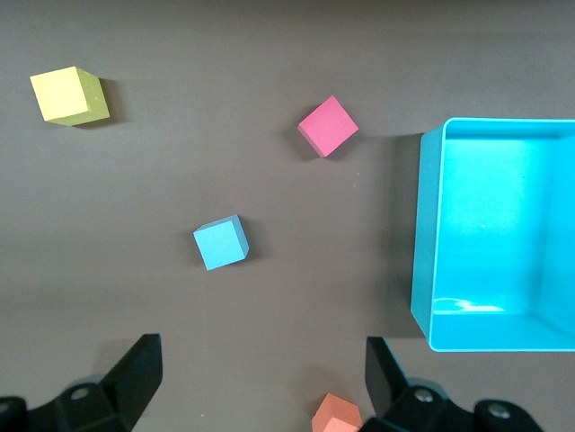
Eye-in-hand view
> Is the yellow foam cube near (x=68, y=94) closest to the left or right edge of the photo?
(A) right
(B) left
(B)
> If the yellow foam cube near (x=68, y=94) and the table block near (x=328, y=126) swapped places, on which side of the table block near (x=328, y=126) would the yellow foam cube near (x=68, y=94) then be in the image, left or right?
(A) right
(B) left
(A)
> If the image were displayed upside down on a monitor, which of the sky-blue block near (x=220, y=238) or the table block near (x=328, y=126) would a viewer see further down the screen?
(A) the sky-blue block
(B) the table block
(B)
